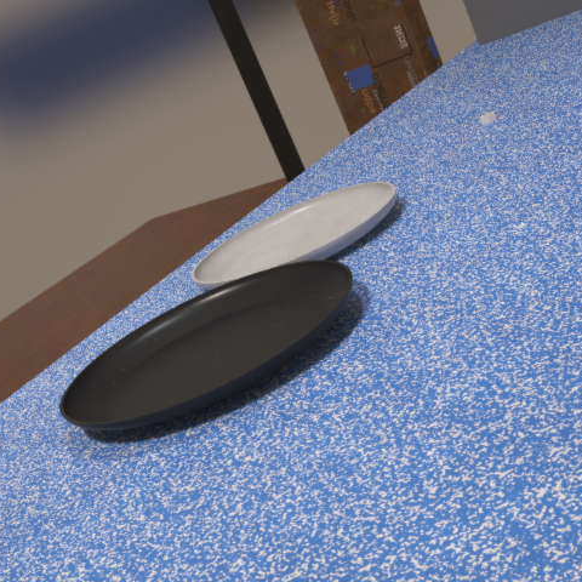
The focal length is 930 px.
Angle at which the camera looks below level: 16°
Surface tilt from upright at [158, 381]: 90°
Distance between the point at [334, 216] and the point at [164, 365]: 298 mm
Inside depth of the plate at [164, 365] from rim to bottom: 18 mm
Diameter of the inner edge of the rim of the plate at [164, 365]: 230 mm
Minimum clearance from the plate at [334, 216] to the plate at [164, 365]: 8 mm
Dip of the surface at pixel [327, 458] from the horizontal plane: 0°
